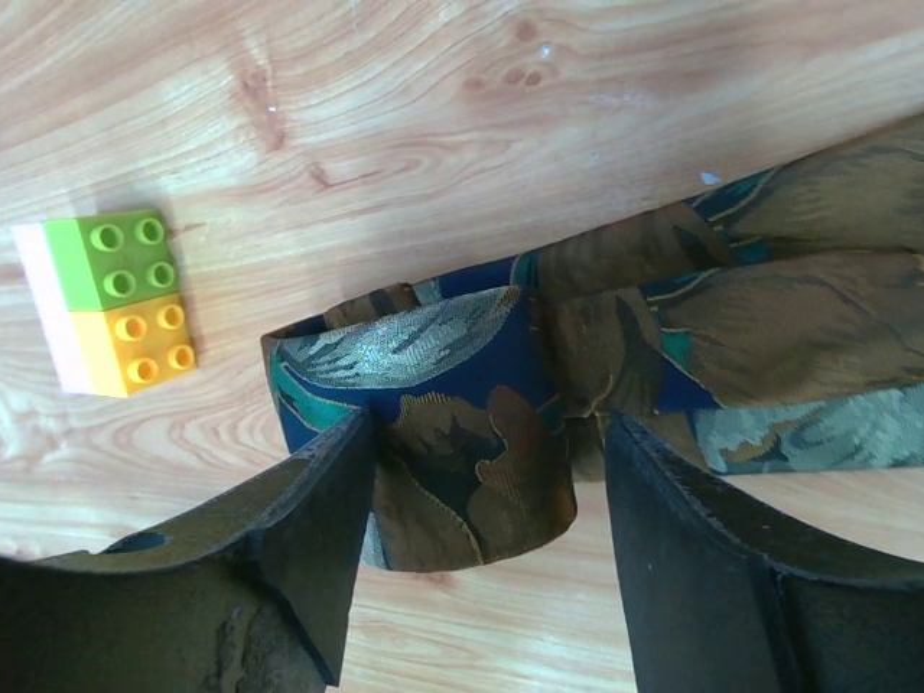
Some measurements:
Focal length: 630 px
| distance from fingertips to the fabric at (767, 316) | 7 centimetres. |
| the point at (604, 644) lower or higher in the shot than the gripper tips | Lower. |
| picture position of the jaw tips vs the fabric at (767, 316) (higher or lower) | Lower. |
